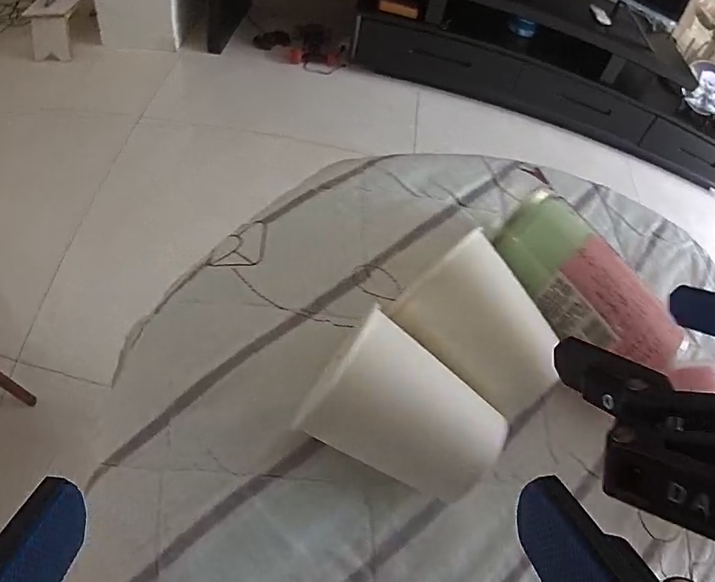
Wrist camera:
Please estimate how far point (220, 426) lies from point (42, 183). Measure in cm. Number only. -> 125.3
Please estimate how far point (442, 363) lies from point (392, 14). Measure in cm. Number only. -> 145.8
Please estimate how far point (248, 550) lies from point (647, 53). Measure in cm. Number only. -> 176.1
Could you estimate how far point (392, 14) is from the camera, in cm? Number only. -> 142.2
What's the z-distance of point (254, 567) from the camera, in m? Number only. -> 0.224
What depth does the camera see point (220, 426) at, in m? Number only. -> 0.259
